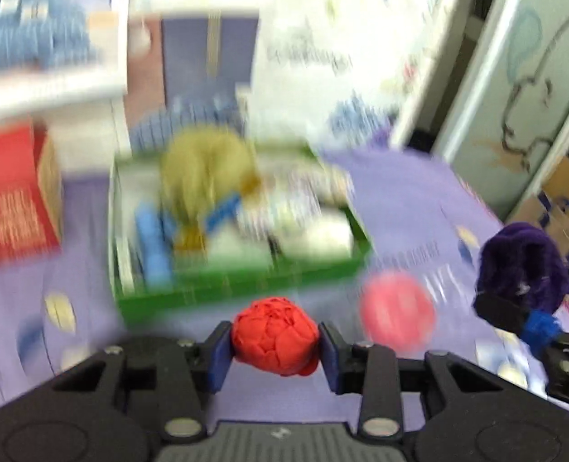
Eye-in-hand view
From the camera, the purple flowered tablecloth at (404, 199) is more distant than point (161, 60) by 18.4 centimeters.
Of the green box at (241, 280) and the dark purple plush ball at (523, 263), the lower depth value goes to the dark purple plush ball.
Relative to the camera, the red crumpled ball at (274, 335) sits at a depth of 12.1 centimeters.
